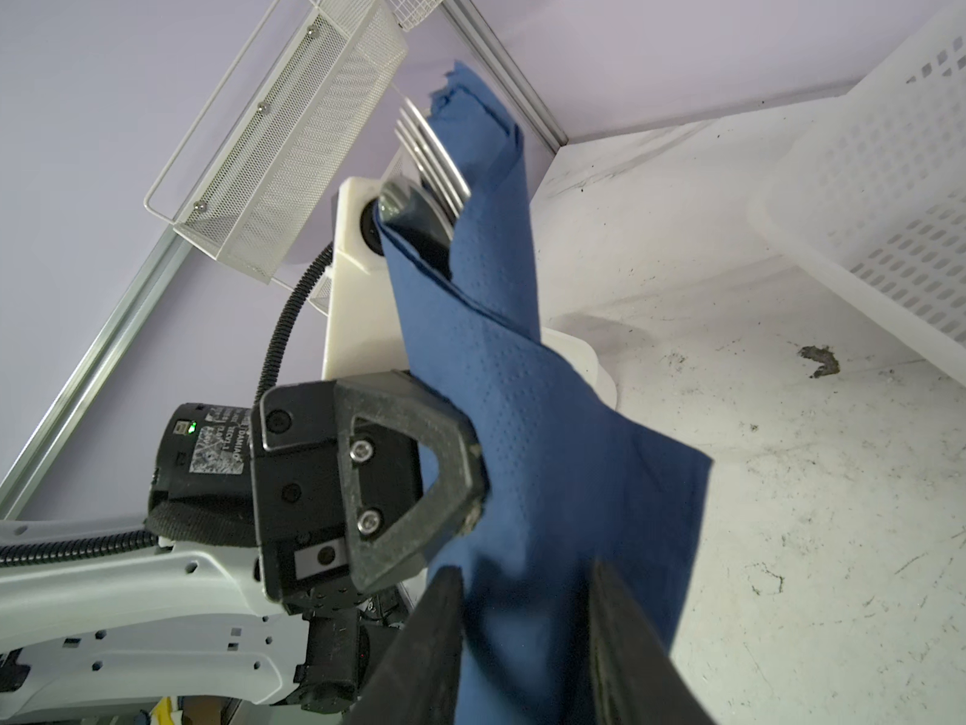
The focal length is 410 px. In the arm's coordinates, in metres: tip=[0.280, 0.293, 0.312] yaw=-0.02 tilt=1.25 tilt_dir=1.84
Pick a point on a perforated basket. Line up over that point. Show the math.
Perforated basket: pixel (936, 202)
Where the gripper would land: (514, 582)
Gap right in the image ≈ 0.203 m
Gap up in the image ≈ 0.261 m
Image right, in the arm's axes = (cos(yaw), sin(yaw)) = (cos(-0.02), sin(-0.02)) = (1.000, -0.020)
Image up, in the arm's axes = (-sin(yaw), cos(yaw)) = (0.020, 1.000)
Move = gap right × image right + gap up × image up = 0.203 × (1.000, -0.020) + 0.261 × (0.020, 1.000) = (0.208, 0.257) m
Goal = tip + move = (0.280, 0.293) + (0.208, 0.257) = (0.488, 0.550) m
Distance to move = √(0.208² + 0.257²) = 0.331 m
Lined up before moving (within 0.02 m)? 0.331 ≥ 0.02, so no
